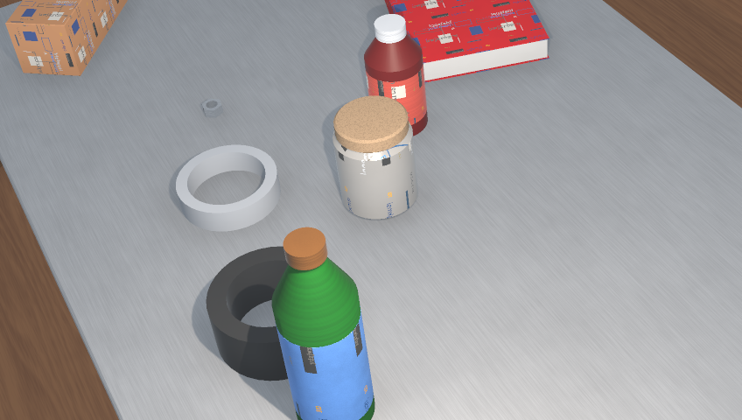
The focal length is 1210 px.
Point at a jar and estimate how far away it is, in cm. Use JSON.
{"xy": [375, 157], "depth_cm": 107.5}
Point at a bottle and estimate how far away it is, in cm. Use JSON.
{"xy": [397, 68], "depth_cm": 115.7}
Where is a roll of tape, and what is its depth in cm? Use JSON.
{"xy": [236, 210], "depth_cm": 112.5}
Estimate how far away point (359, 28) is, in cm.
136.4
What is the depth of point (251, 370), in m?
0.998
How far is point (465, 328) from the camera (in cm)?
102.3
